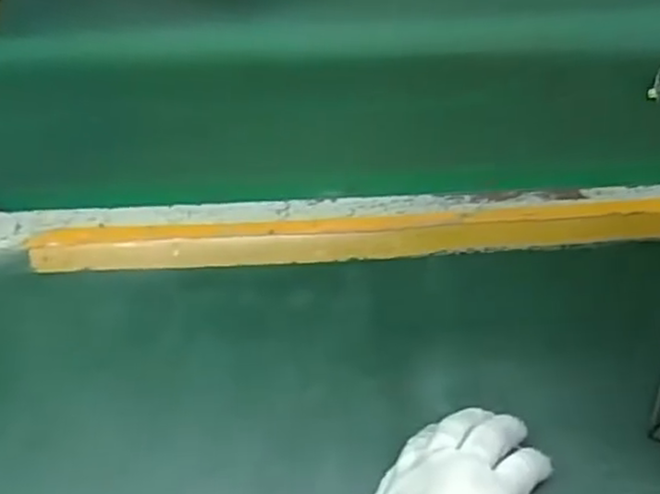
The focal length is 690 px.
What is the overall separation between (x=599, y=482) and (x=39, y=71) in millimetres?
611

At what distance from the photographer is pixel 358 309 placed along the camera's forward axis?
0.49 m

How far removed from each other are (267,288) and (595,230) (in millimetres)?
247

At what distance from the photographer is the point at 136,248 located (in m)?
0.54

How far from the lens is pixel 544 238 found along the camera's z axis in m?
0.50

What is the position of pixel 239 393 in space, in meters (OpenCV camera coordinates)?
(-0.058, 0.098, 0.470)

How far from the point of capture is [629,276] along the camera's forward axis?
0.47 meters

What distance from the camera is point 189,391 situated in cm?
47.6

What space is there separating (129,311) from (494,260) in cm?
26.7

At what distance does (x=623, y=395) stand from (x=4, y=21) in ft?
2.22

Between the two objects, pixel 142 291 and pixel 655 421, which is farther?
pixel 142 291

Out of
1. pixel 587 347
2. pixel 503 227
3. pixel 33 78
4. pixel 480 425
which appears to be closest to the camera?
pixel 480 425

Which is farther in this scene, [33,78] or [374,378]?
[33,78]

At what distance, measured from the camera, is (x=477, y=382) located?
449mm

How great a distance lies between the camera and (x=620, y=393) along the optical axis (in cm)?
42.2

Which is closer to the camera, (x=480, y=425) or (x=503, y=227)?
(x=480, y=425)

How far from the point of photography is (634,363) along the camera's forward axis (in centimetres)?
42.9

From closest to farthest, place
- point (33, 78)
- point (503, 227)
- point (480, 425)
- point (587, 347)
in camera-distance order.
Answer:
point (480, 425) < point (587, 347) < point (503, 227) < point (33, 78)

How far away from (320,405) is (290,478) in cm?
4.9

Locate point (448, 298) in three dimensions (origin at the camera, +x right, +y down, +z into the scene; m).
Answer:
(0.086, 0.037, 0.486)

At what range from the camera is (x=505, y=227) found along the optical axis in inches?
20.16

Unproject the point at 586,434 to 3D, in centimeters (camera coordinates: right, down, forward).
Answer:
(15.8, 11.5, 41.4)

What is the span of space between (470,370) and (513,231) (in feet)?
0.39
